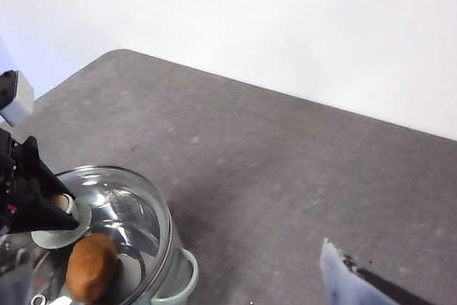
> Which side edge, left or right, would the orange-brown potato leave the frame through if it took the shortest horizontal path out?
Left.
> If a tag for the gripper must sit beside it facing the orange-brown potato, should it go on the gripper's left or right side?
Left.
